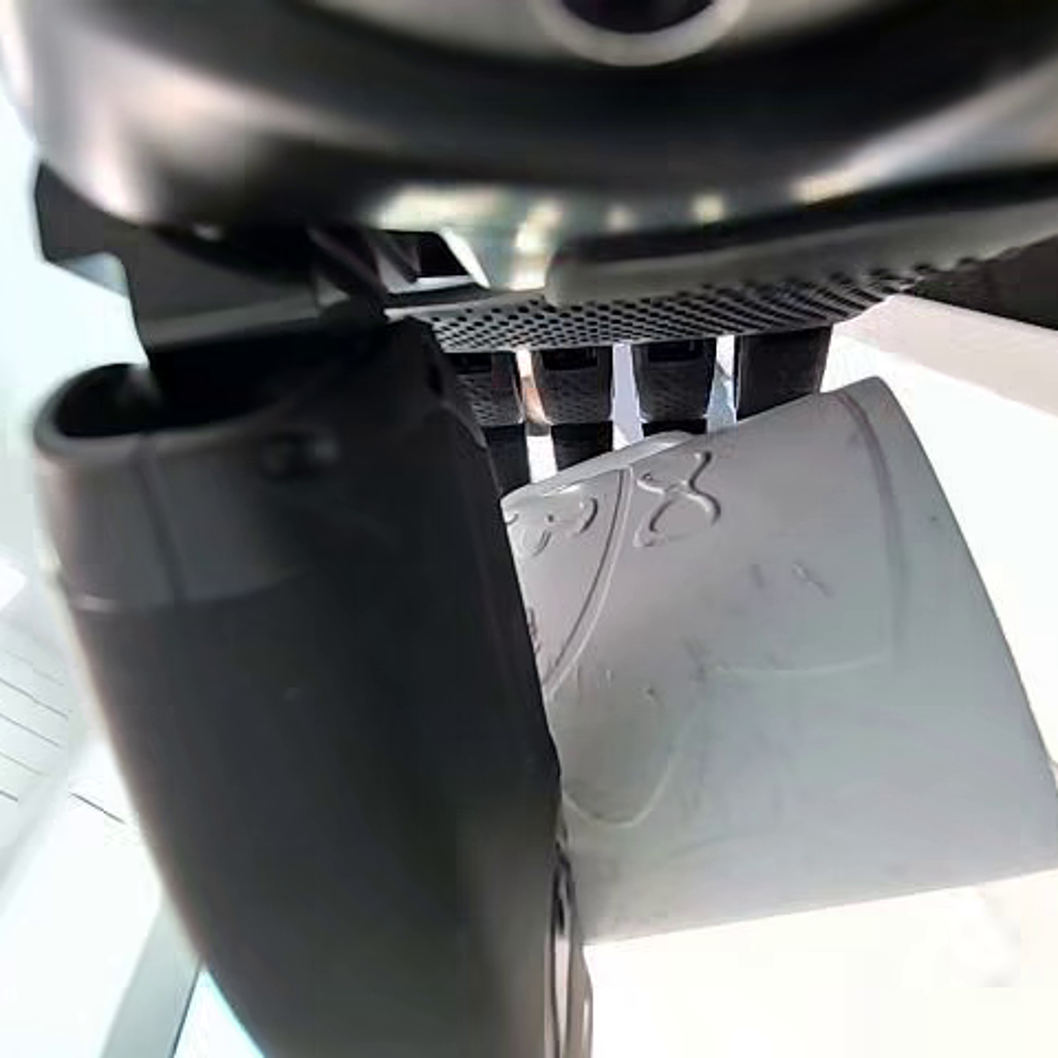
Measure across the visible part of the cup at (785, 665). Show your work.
Physical span ≈ 7.0 cm
Edge pixels: (740, 424), (830, 905)
Span in pixels = sqrt((830 - 740)^2 + (905 - 424)^2) = 489 px
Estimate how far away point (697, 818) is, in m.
0.083
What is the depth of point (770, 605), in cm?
9.1
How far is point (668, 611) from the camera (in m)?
0.096
